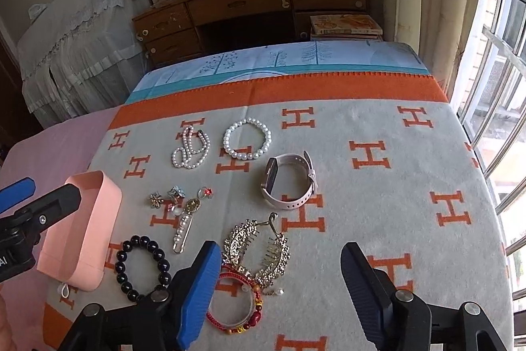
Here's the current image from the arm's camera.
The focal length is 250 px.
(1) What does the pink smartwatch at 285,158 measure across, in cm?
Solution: About 6.1 cm
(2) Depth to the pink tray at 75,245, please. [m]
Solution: About 0.287 m
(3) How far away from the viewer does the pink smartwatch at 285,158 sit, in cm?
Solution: About 29.4 cm
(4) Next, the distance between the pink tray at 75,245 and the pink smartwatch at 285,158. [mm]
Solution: About 360 mm
